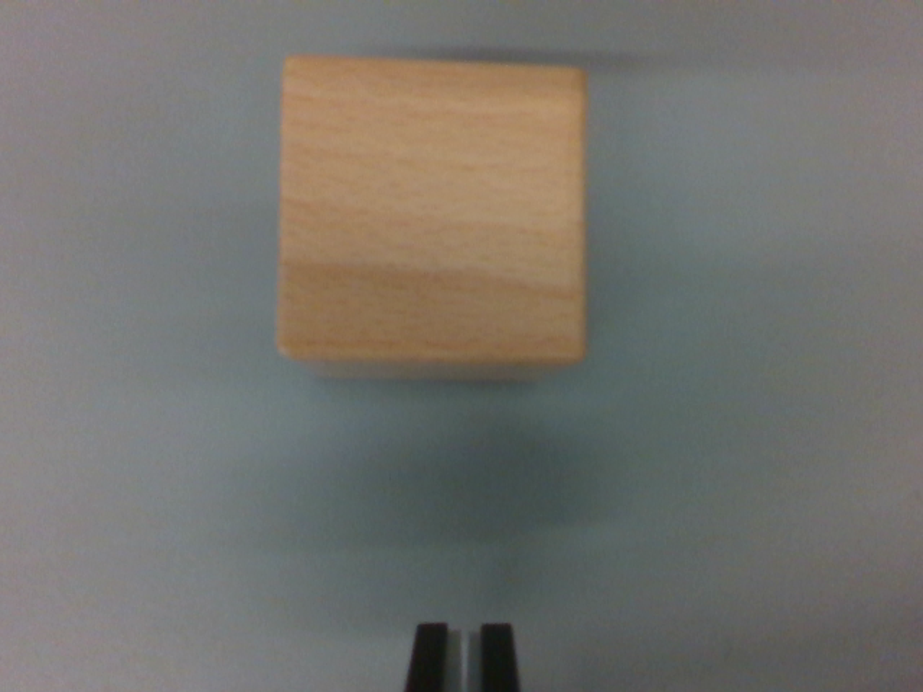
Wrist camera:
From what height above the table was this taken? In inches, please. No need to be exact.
7 inches.
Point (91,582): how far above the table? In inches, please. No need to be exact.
0 inches.
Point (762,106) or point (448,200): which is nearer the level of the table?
Point (762,106).
